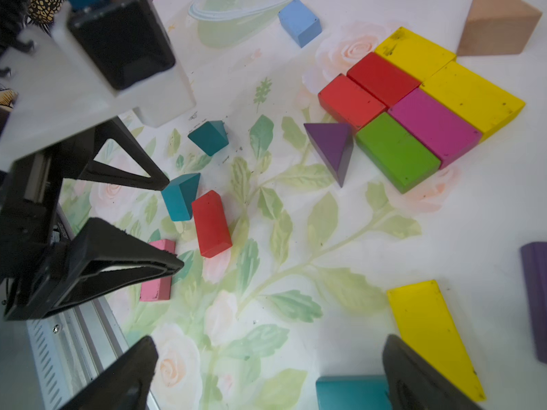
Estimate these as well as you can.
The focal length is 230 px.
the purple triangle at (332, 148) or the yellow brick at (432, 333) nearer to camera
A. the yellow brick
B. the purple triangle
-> A.
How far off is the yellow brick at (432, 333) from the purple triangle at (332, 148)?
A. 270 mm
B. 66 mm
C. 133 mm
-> C.
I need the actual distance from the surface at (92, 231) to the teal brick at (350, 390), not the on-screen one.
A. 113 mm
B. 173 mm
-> B.
